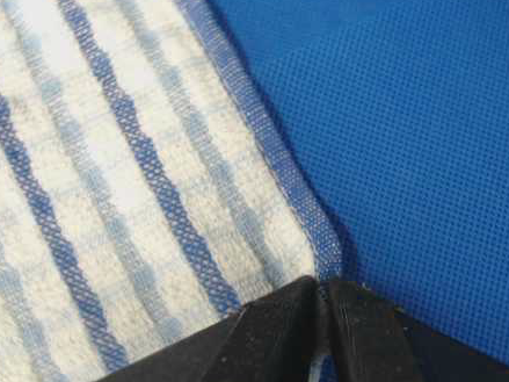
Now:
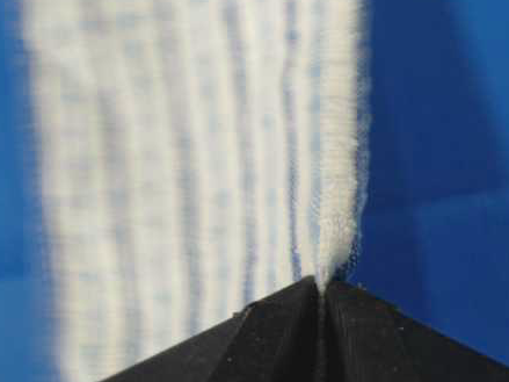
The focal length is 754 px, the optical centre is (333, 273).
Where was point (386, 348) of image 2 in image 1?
on the gripper
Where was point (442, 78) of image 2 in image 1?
out of view
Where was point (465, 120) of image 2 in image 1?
out of view
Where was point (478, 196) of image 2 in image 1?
out of view
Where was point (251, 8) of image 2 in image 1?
out of view
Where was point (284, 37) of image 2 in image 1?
out of view
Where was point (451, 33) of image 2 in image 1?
out of view
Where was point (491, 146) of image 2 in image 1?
out of view
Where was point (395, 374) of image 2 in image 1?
on the gripper
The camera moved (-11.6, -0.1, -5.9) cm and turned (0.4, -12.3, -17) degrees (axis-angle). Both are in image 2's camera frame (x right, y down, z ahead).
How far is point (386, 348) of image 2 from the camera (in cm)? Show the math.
Same point in image 1: it moves with the camera, so can't triangulate
Depth ≈ 10.2 cm
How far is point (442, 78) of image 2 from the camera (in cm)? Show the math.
Same point in image 1: out of view, so can't triangulate
Depth ≈ 26.2 cm
